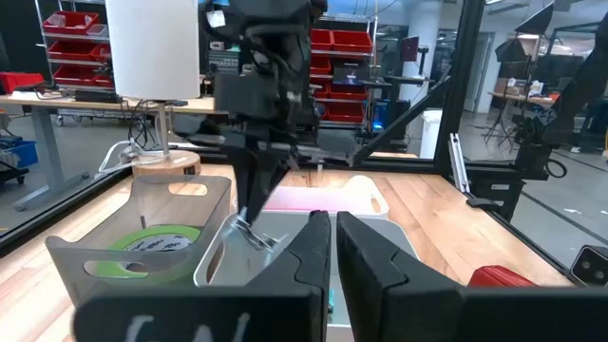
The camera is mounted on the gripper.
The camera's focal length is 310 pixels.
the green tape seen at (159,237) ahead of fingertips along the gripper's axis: 242 mm
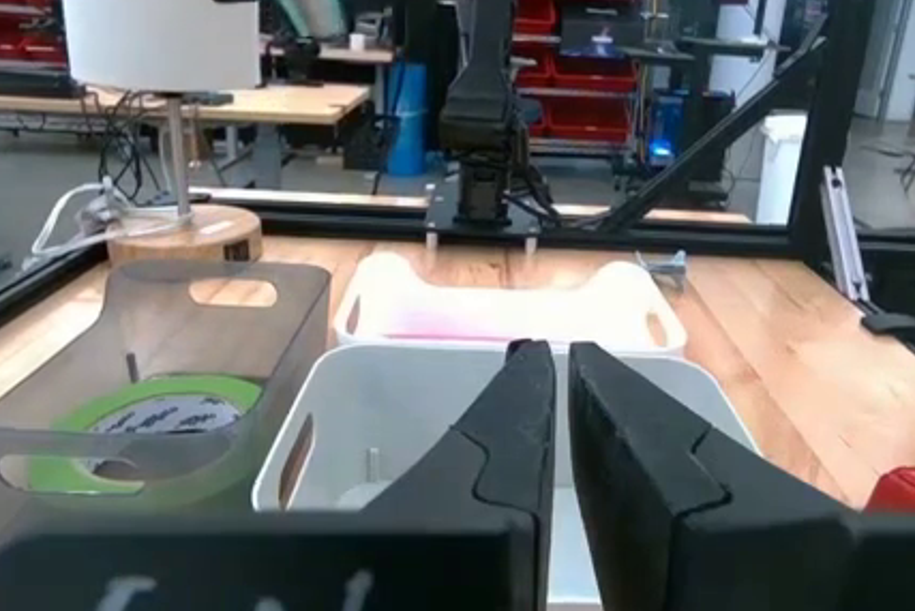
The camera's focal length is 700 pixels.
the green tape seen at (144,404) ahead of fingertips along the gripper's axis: 239 mm
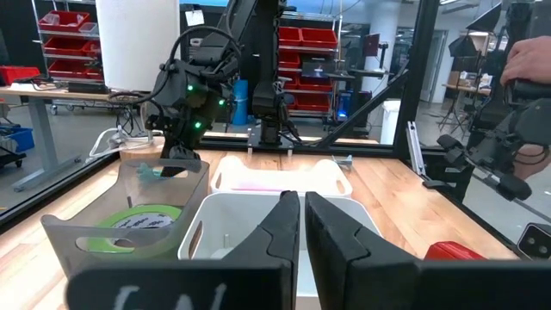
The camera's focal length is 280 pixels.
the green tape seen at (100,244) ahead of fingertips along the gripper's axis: 136 mm
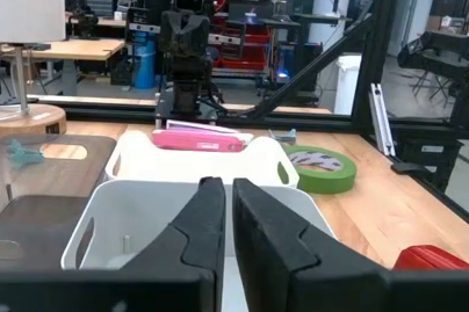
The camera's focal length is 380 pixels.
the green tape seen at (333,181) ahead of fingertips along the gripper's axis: 367 mm
